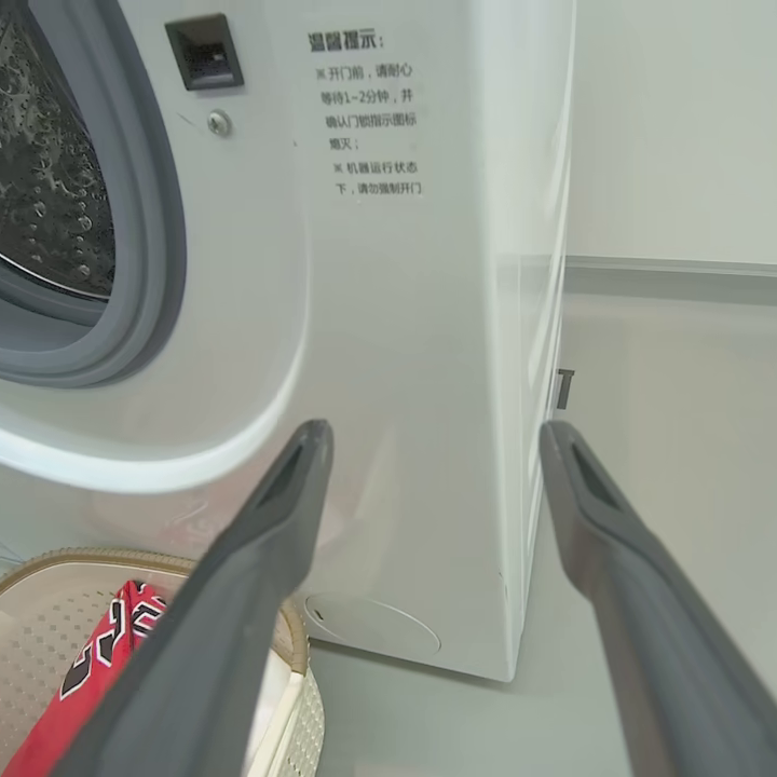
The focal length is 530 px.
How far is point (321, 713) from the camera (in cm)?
42.0
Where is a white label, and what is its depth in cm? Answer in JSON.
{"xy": [359, 77], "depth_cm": 15.1}
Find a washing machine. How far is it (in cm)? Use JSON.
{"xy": [135, 230], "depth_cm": 22.8}
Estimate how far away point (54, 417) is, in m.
0.35
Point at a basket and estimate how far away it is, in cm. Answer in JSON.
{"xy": [39, 608], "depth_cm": 43.7}
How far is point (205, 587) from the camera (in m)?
0.07
